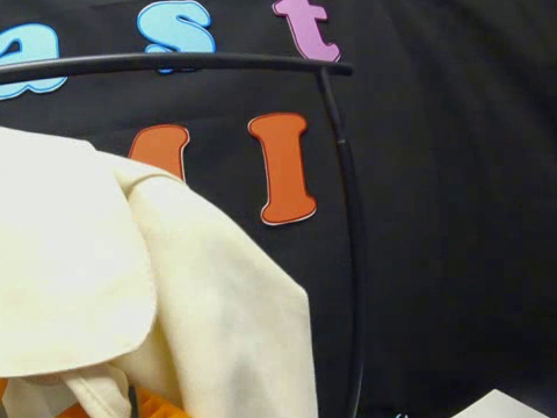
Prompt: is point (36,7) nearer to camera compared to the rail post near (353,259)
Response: nope

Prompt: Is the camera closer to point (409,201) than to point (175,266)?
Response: nope

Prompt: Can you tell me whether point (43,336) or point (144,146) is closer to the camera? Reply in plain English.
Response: Point (43,336), by the look of it.

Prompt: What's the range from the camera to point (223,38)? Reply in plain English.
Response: Looks like 911 millimeters.

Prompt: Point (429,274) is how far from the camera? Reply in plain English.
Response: The camera is 1194 millimeters from point (429,274).

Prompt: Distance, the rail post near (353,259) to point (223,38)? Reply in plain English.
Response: I get 770 millimeters.

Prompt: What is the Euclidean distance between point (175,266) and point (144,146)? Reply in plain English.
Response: I'd say 742 millimeters.

